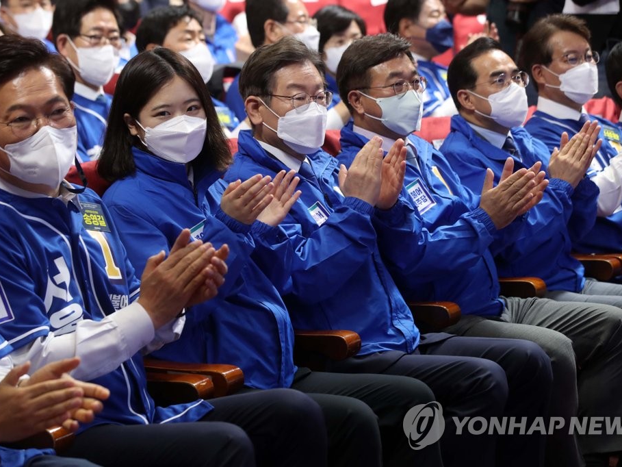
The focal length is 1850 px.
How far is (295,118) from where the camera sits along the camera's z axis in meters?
6.20

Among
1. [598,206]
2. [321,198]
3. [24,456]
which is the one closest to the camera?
[24,456]

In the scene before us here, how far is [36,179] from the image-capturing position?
14.7ft

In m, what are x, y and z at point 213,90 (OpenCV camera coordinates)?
(-0.55, -0.81, 10.45)

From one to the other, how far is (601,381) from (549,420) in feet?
2.16

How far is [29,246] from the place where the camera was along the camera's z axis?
14.3 ft

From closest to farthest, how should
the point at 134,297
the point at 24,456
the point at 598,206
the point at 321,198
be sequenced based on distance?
the point at 24,456 → the point at 134,297 → the point at 321,198 → the point at 598,206

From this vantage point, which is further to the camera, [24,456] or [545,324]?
[545,324]

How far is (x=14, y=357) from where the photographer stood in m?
4.14

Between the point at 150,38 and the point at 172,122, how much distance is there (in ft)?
14.6

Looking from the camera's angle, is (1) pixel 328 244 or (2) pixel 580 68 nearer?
(1) pixel 328 244

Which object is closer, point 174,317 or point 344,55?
point 174,317

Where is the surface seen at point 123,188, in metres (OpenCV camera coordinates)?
(-0.54, -0.13, 5.33)

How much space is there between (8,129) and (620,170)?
4096 mm

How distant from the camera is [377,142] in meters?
5.78

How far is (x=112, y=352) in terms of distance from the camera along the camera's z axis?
425 centimetres

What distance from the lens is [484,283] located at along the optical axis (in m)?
6.86

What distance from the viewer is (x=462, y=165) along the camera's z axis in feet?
25.3

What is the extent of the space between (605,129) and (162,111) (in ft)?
14.2

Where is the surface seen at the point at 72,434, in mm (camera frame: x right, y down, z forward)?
(-509, 429, 3948)

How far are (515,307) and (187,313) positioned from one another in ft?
7.87

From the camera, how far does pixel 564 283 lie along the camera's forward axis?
7.71 m

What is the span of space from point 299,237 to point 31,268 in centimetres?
168
